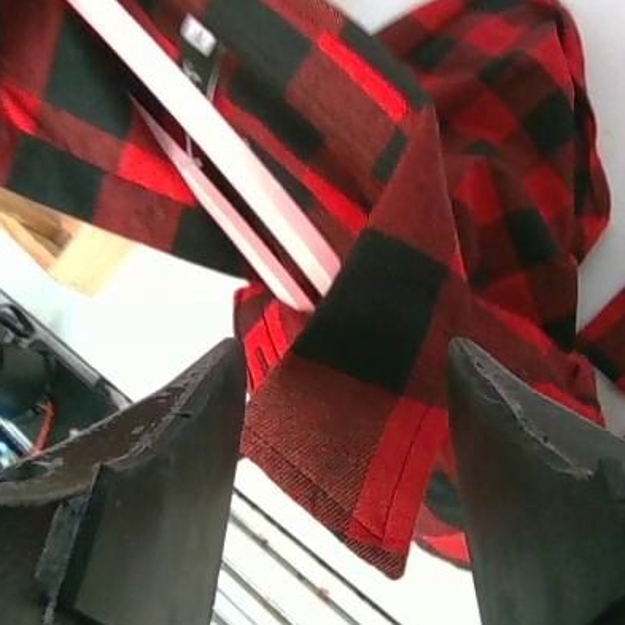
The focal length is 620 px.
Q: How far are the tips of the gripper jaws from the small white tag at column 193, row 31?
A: 4.9in
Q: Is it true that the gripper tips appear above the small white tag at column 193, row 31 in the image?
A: no
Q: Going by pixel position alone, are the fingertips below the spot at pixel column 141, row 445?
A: no
